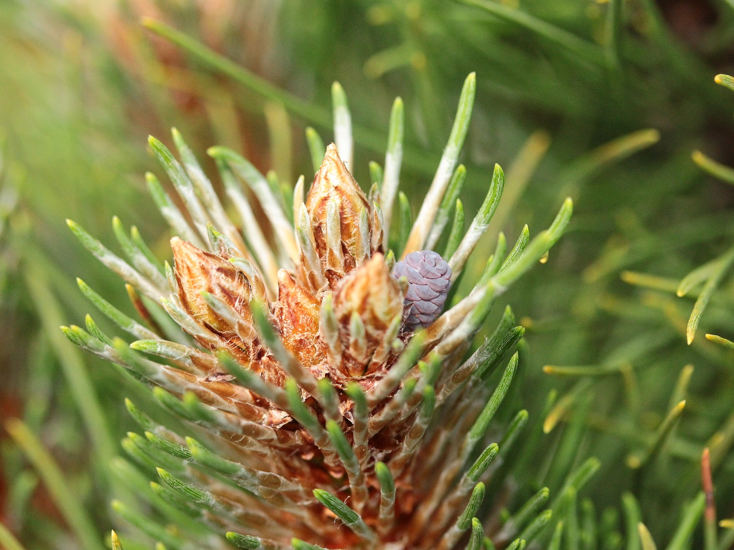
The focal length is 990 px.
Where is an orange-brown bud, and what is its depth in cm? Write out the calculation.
Position in the image: (346, 210)
Edges: (332, 143), (342, 274)
Size in pixels = √((342 - 332)² + (274 - 143)²) = 131 px
Real size ≈ 1.3 cm
Distance from the camera = focal length · real size / size in pixels = 990 · 1.3 / 131 = 9.8 cm
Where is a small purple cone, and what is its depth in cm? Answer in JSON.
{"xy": [424, 287], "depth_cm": 9.6}
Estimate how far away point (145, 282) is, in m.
0.103
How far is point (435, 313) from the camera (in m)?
0.097
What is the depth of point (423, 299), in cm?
9.6
